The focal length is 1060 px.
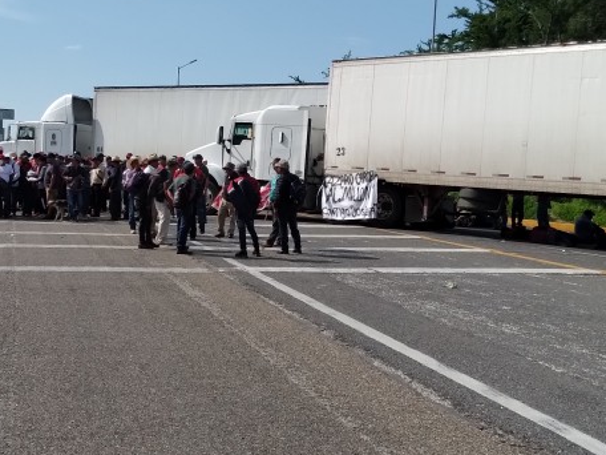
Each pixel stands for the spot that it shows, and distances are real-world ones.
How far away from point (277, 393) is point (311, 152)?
2311 cm

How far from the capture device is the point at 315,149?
3018cm

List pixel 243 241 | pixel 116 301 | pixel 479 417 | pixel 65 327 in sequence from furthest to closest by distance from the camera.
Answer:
pixel 243 241 > pixel 116 301 > pixel 65 327 > pixel 479 417

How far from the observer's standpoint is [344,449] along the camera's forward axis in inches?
231

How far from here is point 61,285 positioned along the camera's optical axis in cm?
1274

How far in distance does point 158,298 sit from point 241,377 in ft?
14.3

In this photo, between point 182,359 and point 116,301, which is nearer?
point 182,359

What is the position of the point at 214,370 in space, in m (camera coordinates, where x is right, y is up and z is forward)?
(-0.66, -1.07, 7.90)

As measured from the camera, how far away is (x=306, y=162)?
29.9 metres

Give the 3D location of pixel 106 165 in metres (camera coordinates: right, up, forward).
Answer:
(-5.18, 1.63, 27.67)

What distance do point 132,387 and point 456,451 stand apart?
7.92 feet

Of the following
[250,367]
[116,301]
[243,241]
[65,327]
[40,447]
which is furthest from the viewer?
[243,241]

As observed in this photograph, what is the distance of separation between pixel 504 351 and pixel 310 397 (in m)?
2.71

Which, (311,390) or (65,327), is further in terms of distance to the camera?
(65,327)

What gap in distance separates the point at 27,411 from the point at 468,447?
266cm

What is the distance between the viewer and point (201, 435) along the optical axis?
6.03m

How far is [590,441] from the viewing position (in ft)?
20.6

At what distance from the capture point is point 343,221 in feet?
93.8

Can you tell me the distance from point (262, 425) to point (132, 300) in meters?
5.60

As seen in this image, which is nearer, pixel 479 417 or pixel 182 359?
pixel 479 417

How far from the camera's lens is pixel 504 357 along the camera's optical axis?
898 centimetres

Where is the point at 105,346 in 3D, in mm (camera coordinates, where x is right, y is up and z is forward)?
(-1647, -993, 8734)

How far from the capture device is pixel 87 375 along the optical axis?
7.53 metres
